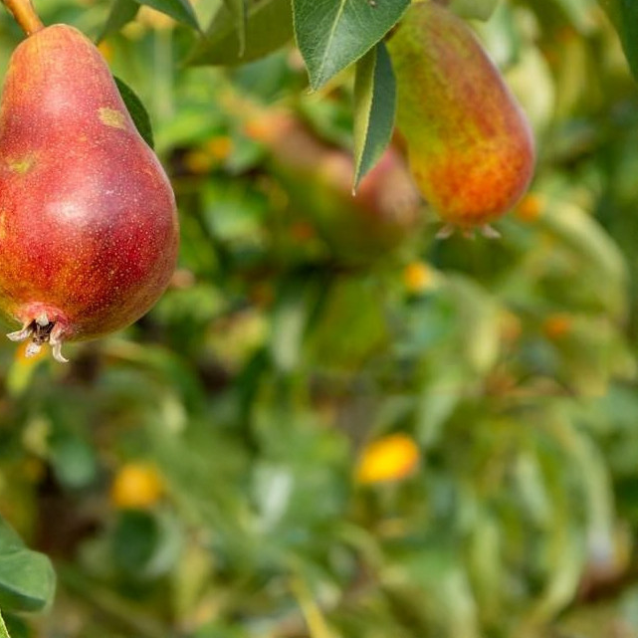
**In this image, which is closer: point x=85, y=201 or point x=473, y=153?**
Point x=85, y=201

**Where along the depth axis is the ripe pear on branch at pixel x=66, y=201, counting from the camera, in cm?**
59.6 centimetres

**How far does the camera sit from point x=25, y=119, in cm?**
62.5 centimetres

**Tell me the distance between the camera and point x=14, y=119. Use cm.**
62.9 centimetres

